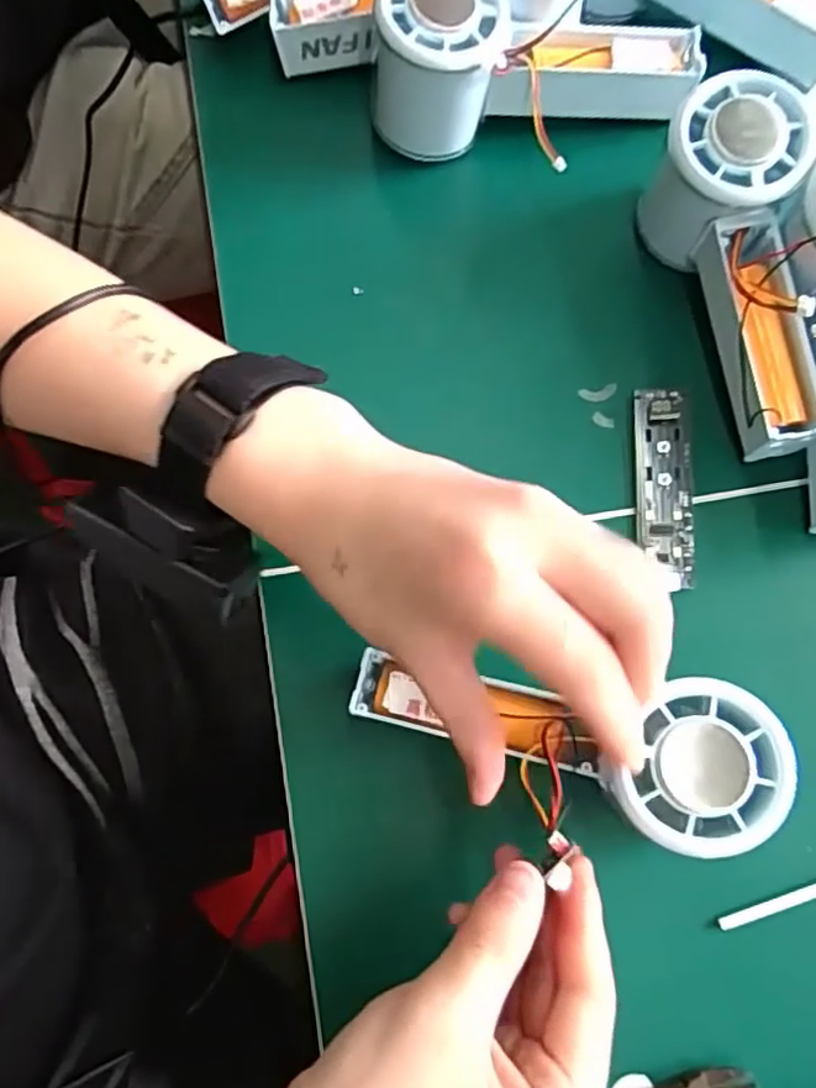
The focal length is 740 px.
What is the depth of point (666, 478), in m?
0.32
